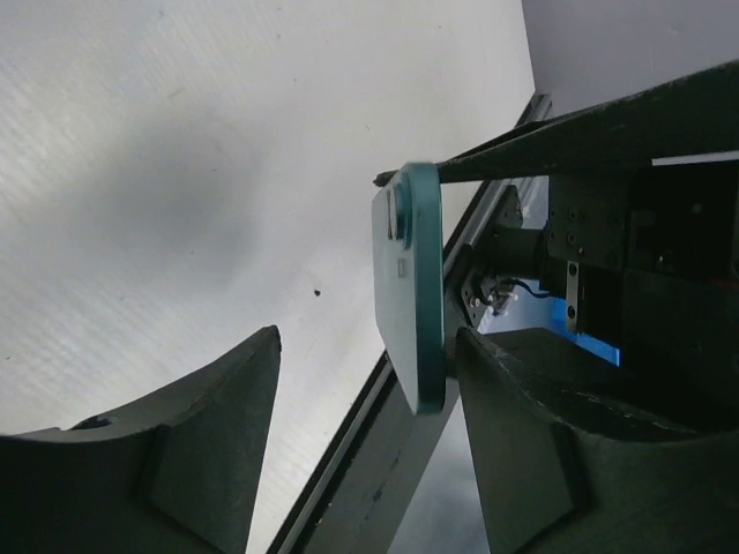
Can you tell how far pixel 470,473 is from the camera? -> 612 millimeters from the camera.
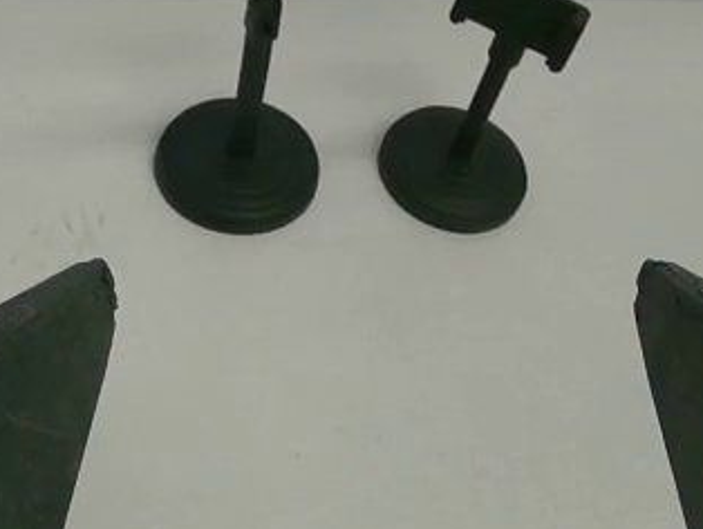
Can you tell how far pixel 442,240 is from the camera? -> 610 millimeters from the camera.
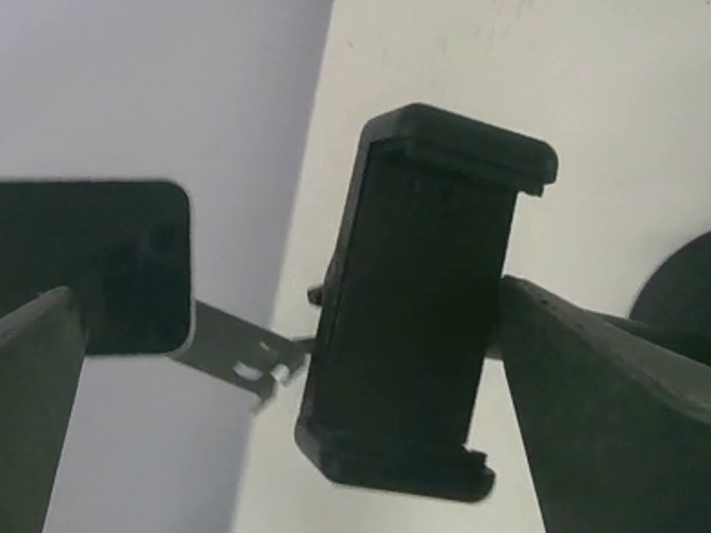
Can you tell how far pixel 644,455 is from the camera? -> 93 millimeters from the camera.
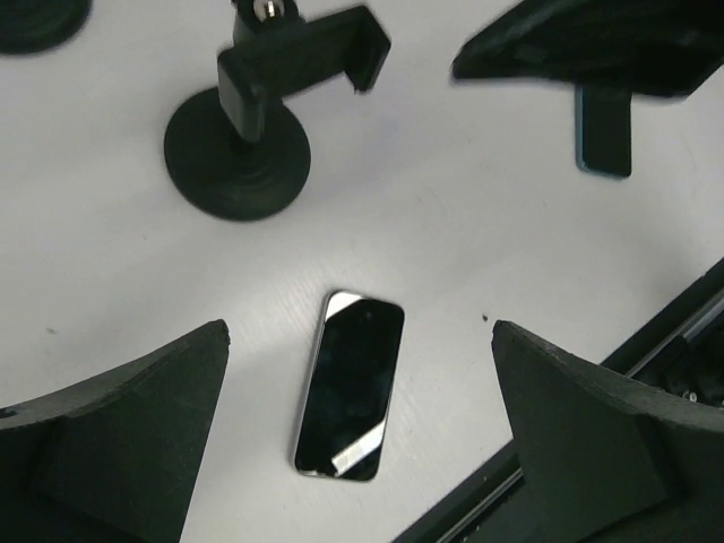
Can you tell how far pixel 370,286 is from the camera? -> 378 millimeters from the camera.
